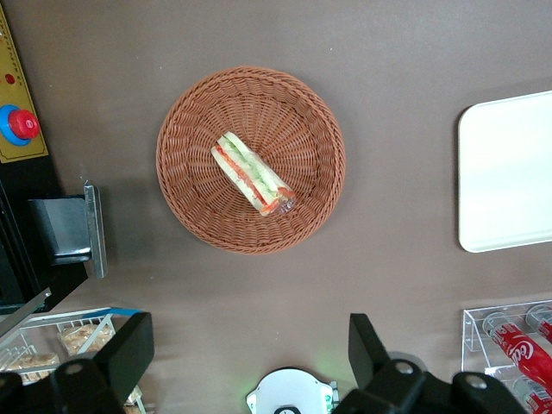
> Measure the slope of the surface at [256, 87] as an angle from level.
61 deg
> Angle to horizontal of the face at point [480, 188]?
1 deg
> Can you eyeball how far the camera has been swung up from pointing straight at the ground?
18 deg
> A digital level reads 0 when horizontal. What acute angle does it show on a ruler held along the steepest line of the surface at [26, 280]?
73 deg
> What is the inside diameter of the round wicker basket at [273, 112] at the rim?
27.4 centimeters
